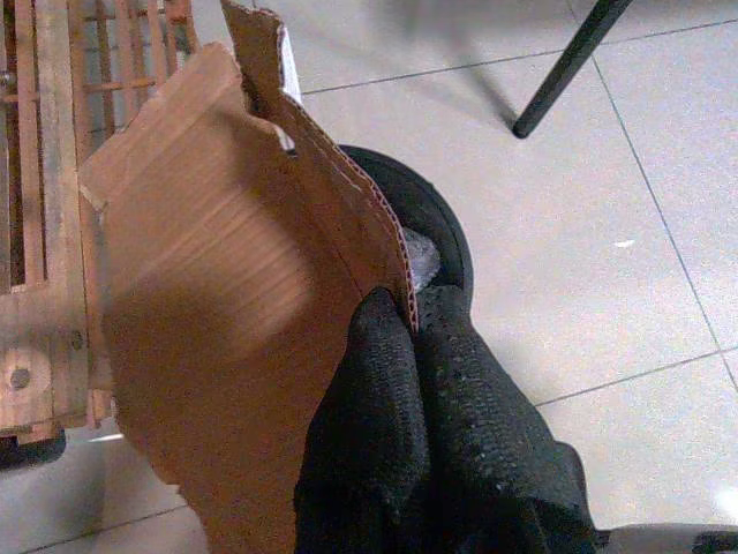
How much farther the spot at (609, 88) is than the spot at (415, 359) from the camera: 74.0 cm.
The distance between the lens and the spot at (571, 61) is 60.7 cm.
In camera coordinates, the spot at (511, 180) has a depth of 75.0 cm.
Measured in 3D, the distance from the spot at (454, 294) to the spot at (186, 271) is 13.8 cm.
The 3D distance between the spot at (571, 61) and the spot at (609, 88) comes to 26.0 cm.
